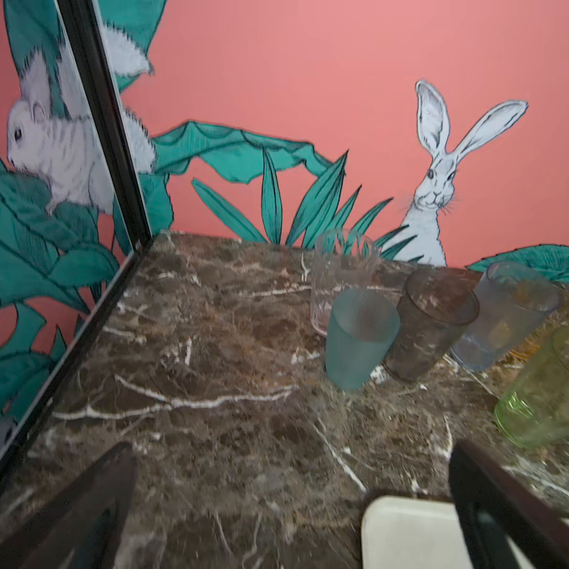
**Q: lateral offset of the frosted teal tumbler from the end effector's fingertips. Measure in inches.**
Centering the tool tip on the frosted teal tumbler calls for a sideways translation of 3.3 inches to the right.

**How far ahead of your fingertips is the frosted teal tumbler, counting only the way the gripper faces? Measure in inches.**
Measured along the approach axis, the fingertips are short of the frosted teal tumbler by 9.3 inches.

